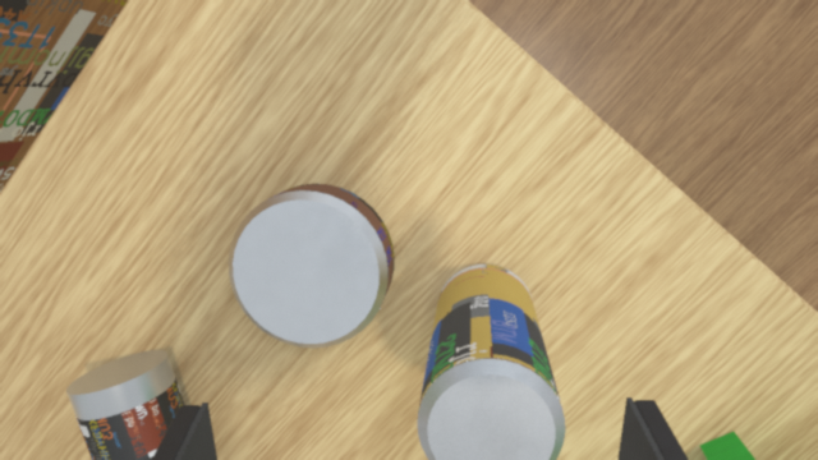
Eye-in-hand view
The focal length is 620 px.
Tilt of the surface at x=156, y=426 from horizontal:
55 degrees
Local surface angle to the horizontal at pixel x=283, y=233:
0 degrees
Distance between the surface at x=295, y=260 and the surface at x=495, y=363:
14 cm
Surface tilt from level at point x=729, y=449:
90 degrees
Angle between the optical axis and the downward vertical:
14 degrees
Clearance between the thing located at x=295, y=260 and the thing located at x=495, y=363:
3 cm
